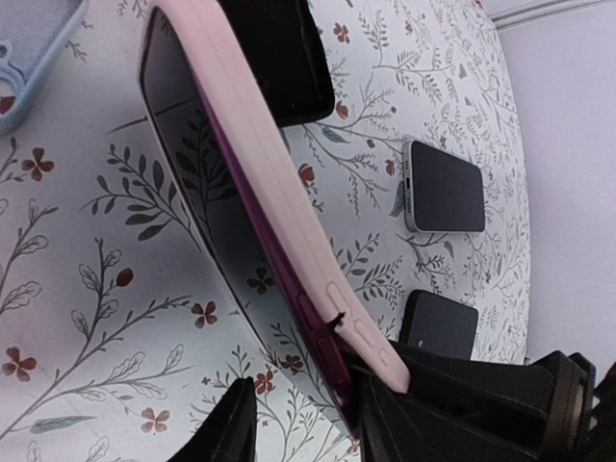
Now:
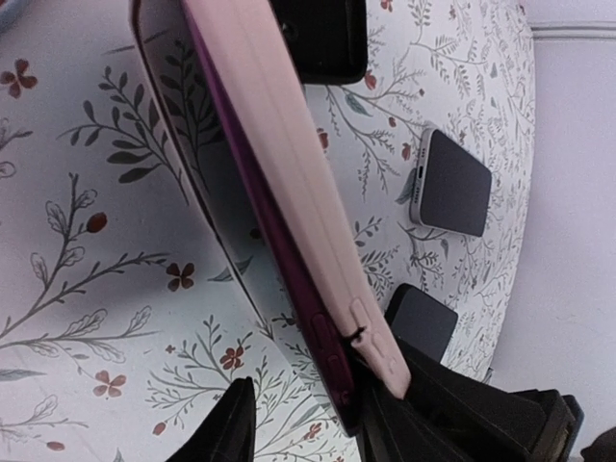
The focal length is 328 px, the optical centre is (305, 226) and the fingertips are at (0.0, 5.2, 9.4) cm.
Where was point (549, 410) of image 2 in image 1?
[555, 370]
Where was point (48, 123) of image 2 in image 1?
[70, 198]
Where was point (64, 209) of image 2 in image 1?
[94, 269]
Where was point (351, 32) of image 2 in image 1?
[315, 71]
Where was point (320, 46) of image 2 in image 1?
[289, 91]
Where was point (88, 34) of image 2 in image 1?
[89, 119]
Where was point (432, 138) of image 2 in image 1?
[412, 149]
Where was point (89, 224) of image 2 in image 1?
[118, 280]
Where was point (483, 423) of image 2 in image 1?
[490, 396]
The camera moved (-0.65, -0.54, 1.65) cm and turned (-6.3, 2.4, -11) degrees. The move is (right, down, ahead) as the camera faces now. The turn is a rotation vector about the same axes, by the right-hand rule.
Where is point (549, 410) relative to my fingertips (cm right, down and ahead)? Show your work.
In image 1: (555, 370)
Lens distortion: too large to triangulate
Depth ~ 8.5 cm
Right of the camera ~ 9.1 cm
Down from the camera ~ 6.9 cm
From the fingertips = (right, down, depth) - fingertips = (9.1, 6.9, 8.5) - (0.0, 5.2, 9.4) = (9.1, 1.7, -0.9) cm
Is that point where the fingertips would close? no
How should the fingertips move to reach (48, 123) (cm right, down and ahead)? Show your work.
In image 1: (70, 198)
Lens distortion: too large to triangulate
Depth ~ 7.8 cm
Right of the camera ~ -8.0 cm
Down from the camera ~ -3.2 cm
From the fingertips = (right, down, depth) - fingertips = (-8.0, -3.2, 7.8) - (0.0, 5.2, 9.4) = (-8.0, -8.4, -1.6) cm
Is that point where the fingertips would close? no
